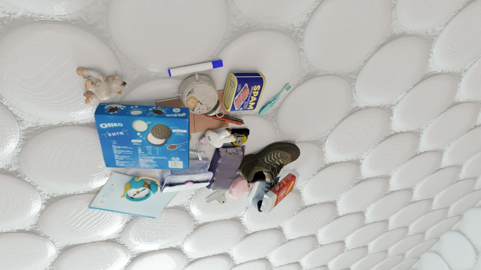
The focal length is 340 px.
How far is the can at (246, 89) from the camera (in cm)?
96.9
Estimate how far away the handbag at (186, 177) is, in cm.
114.4
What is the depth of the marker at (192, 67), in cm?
89.5
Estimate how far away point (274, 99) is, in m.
1.056
